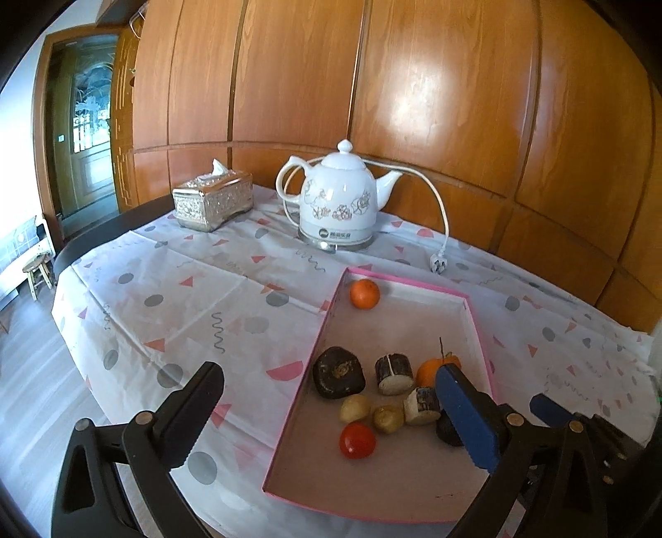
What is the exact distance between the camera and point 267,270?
15.21 inches

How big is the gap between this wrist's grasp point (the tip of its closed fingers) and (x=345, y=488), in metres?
0.12

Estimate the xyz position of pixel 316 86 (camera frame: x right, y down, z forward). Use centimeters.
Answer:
(-3.0, -47.6, 46.1)

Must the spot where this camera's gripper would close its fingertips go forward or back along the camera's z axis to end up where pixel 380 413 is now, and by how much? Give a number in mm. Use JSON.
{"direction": "forward", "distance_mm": 56}

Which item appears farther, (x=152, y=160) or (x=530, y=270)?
(x=152, y=160)

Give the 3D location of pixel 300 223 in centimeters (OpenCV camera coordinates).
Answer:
(-5.6, -12.6, 48.3)

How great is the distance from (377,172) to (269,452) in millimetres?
550

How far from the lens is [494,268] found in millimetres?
476

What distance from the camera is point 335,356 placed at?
0.733ft

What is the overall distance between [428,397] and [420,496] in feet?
0.29

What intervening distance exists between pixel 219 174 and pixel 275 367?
1.521 ft

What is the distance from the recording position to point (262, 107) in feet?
1.76

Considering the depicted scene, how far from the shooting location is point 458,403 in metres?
0.08

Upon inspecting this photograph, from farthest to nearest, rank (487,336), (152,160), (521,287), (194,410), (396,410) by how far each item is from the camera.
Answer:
(152,160), (521,287), (487,336), (396,410), (194,410)

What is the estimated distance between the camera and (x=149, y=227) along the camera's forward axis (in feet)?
1.62

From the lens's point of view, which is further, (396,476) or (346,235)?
(346,235)

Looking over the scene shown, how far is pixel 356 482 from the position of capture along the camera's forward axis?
15.4 cm

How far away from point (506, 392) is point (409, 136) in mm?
499

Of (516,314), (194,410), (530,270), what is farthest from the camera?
(530,270)

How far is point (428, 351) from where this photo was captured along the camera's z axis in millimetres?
275

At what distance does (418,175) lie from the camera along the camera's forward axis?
0.48 metres

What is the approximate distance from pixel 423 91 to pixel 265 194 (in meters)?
0.48

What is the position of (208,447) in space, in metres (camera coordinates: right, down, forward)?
(-0.099, 0.131, 0.162)

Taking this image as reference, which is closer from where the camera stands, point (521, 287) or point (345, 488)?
point (345, 488)

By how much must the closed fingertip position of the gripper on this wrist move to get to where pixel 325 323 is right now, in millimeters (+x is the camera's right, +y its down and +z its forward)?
(-4, 3, 136)

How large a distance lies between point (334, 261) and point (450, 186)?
1.026ft

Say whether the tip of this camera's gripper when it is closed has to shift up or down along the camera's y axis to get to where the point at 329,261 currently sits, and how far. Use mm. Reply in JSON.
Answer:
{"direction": "up", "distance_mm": 78}
